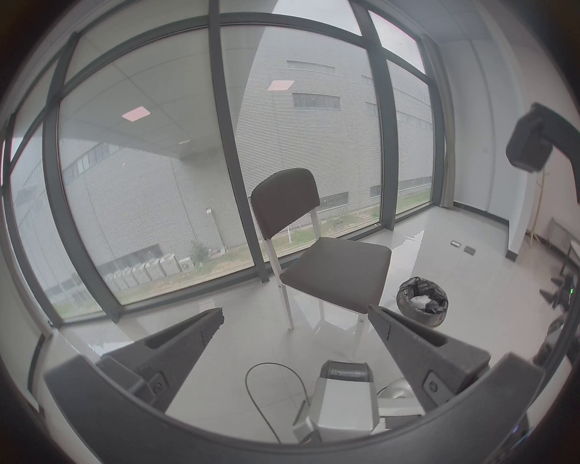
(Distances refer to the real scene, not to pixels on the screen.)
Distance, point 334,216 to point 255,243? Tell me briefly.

Roughly 79.6 cm.

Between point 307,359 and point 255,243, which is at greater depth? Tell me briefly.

Point 255,243, it's more distant.

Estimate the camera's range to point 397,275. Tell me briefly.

The depth is 101.3 cm.

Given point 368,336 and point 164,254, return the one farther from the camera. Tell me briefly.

It would be point 164,254.

